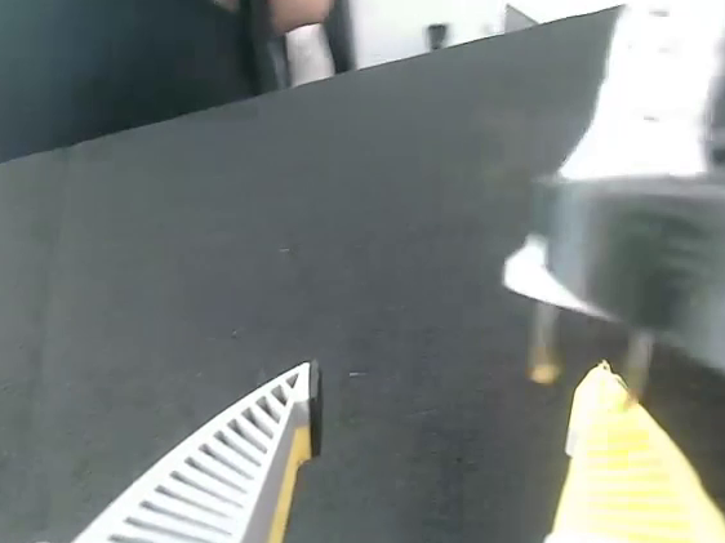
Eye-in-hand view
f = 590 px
* **camera distance difference pixel (501, 188) vs pixel (365, 343):** 6.5 centimetres
* **camera distance difference pixel (163, 401) vs pixel (339, 521):** 4.0 centimetres
* **camera distance difference pixel (343, 108) vs pixel (223, 485):** 30.2 centimetres
* **pixel (311, 314) z distance from camera:** 26.8 centimetres
